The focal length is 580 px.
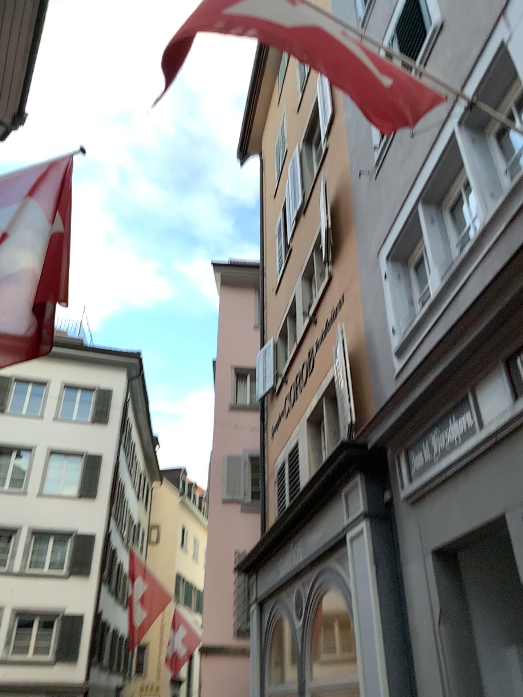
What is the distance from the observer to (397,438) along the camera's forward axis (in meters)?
4.75

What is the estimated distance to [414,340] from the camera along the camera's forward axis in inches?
183

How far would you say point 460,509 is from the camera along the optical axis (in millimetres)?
4027

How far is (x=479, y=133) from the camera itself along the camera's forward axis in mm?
4254

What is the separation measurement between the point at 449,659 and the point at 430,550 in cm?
72

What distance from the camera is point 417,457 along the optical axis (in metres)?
4.58

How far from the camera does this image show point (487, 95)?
425cm

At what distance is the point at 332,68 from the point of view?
2119mm

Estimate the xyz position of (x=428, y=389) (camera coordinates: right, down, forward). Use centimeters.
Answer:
(124, 36, 432)

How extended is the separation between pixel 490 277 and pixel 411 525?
2.17 meters

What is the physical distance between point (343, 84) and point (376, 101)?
0.14m

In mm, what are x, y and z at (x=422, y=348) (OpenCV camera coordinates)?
(1169, 51, 4188)

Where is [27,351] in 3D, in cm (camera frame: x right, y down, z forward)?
(-136, 6, 339)

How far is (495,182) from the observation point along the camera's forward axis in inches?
160

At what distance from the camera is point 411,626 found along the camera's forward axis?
173 inches
